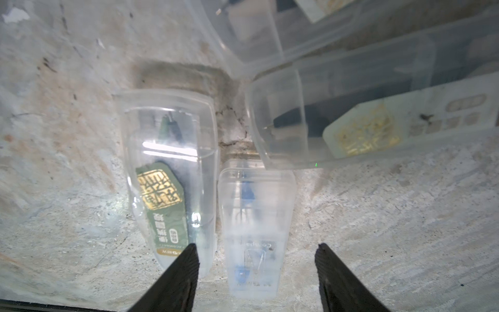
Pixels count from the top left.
the green-labelled case at (172, 189) L/R: Left
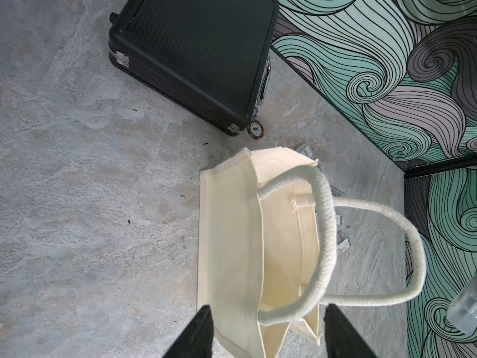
the black case at (193, 49) L/R: Left
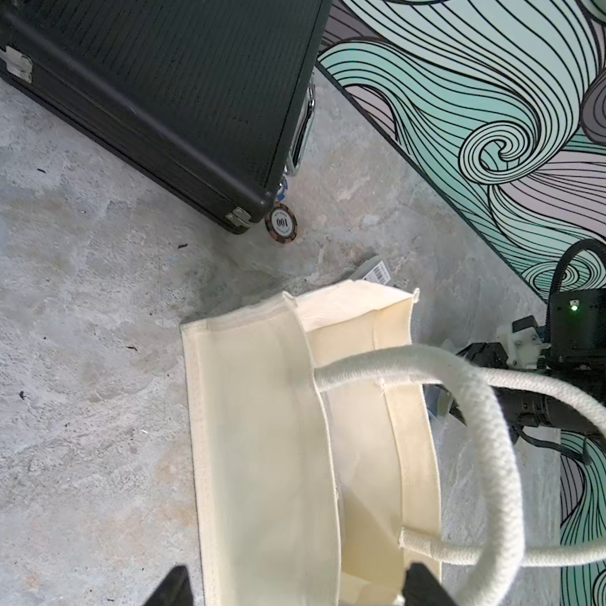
the poker chip at (283, 223) L/R: Left
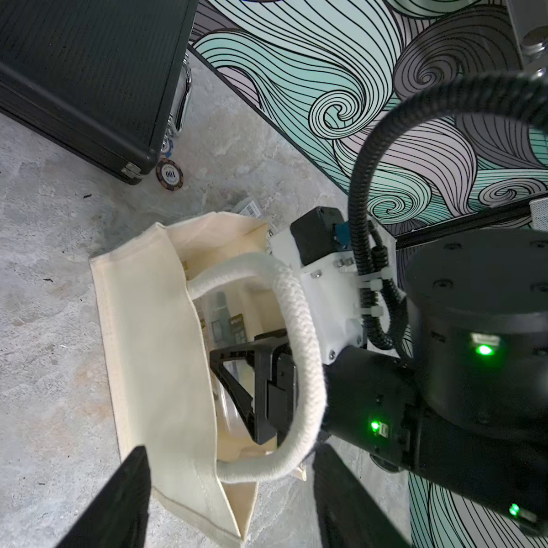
the poker chip at (170, 175) L/R: Left
